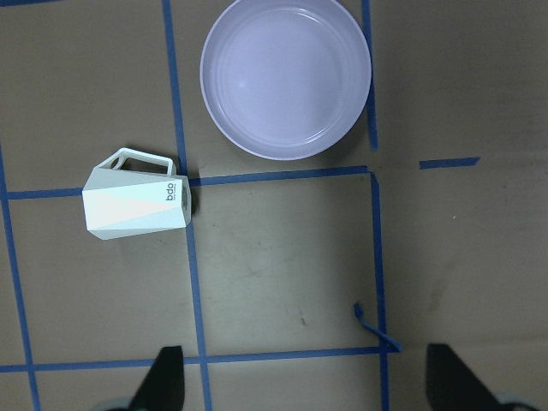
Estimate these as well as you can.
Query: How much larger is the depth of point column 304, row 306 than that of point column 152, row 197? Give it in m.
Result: About 0.078 m
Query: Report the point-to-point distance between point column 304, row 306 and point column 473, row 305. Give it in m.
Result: About 0.218 m
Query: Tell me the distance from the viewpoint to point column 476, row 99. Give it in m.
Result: About 0.481 m
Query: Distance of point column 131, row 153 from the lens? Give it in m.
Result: About 0.487 m
